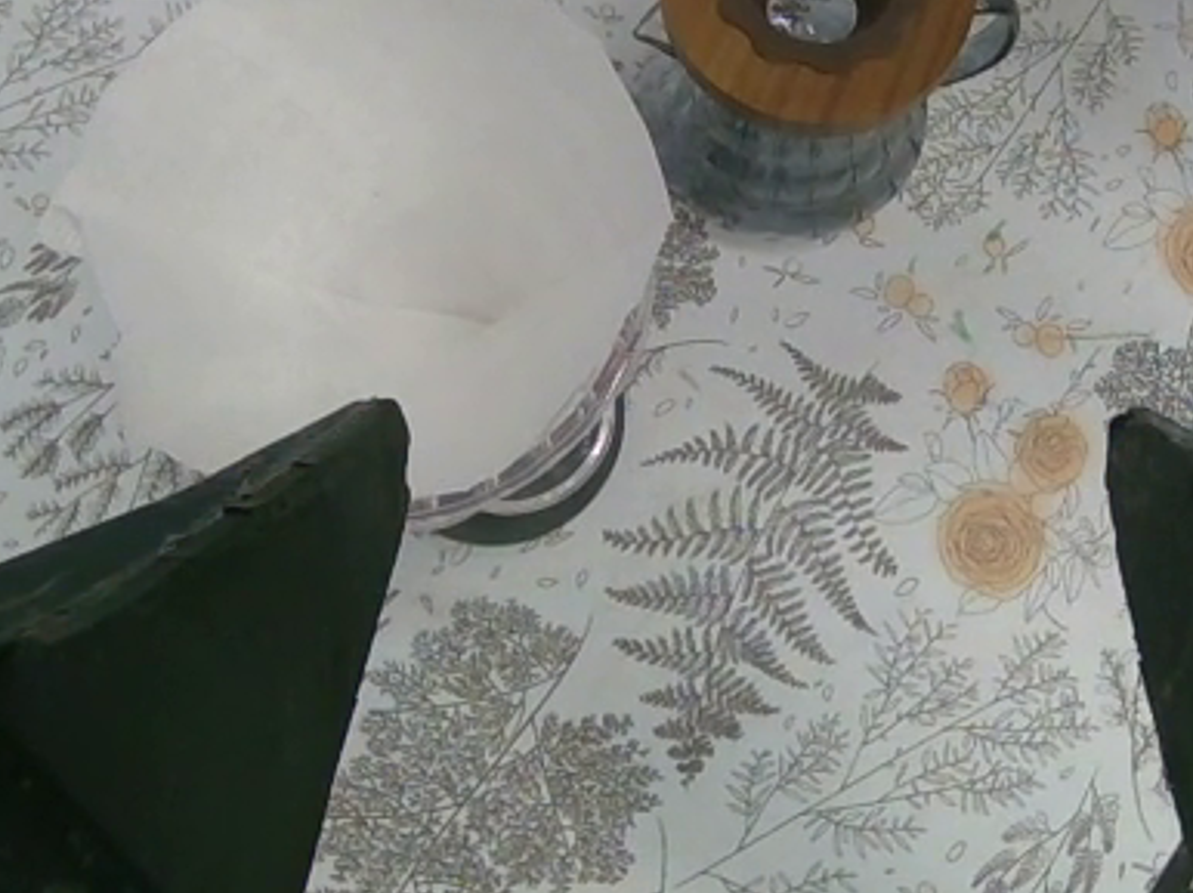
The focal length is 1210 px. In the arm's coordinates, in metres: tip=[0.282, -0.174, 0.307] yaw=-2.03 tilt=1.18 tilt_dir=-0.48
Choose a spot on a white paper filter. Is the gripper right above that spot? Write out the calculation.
White paper filter: pixel (372, 177)
Where the gripper would land: (698, 589)
Offset right in the image ≈ -0.072 m
Offset up in the image ≈ 0.067 m
Image right, in the arm's axes = (cos(yaw), sin(yaw)) = (cos(-2.03), sin(-2.03)) = (-0.443, -0.896)
Image up, in the arm's axes = (-sin(yaw), cos(yaw)) = (0.896, -0.443)
Move = offset right × image right + offset up × image up = -0.072 × (-0.443, -0.896) + 0.067 × (0.896, -0.443) = (0.092, 0.035) m
Goal = tip + move = (0.282, -0.174) + (0.092, 0.035) = (0.374, -0.139) m
Distance to move = √(0.092² + 0.035²) = 0.098 m
Lined up (within 0.02 m)? 0.098 ≥ 0.02, so no
